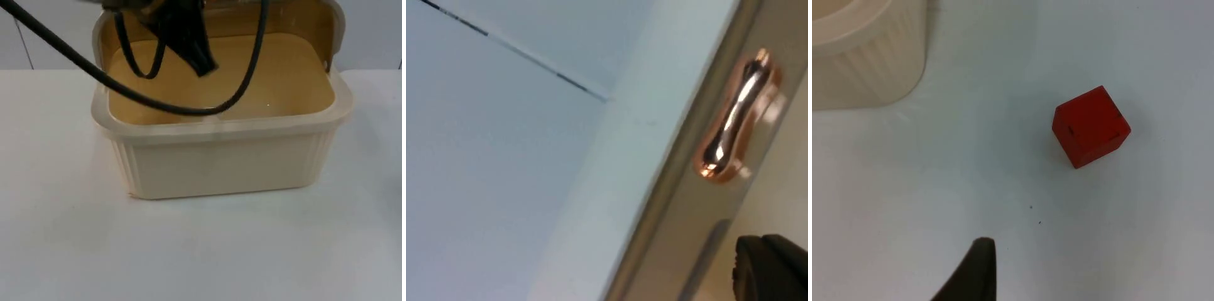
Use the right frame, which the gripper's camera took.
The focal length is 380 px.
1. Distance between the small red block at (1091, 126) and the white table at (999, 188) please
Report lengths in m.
0.106 meters
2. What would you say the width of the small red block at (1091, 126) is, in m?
0.067 meters
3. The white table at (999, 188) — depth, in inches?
14.7 inches
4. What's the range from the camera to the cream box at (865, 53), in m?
0.299 meters
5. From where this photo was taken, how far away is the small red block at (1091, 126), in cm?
33.7 centimeters
